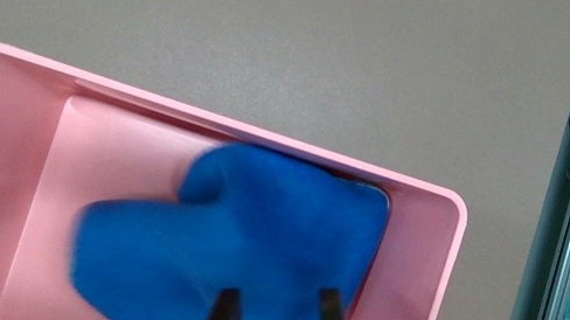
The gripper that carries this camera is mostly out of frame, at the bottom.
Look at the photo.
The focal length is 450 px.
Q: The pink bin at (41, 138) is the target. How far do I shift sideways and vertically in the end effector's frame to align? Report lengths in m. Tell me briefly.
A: Move 0.149 meters to the left and 0.052 meters up.
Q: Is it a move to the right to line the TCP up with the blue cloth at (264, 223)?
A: No.
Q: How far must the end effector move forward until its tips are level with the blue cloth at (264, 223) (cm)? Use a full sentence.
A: The gripper's remaining advance to be level with the blue cloth at (264, 223) is 9.4 centimeters.
